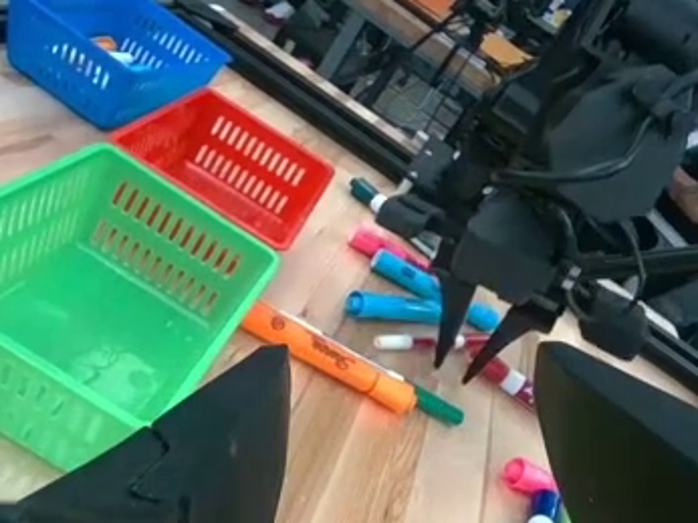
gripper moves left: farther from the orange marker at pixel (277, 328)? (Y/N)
N
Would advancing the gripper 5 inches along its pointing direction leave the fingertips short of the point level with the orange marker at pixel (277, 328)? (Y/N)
Y
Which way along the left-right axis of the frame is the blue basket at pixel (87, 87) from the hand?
Left
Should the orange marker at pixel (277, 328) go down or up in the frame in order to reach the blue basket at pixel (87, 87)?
Up
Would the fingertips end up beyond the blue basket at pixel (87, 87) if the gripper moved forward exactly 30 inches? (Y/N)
Y
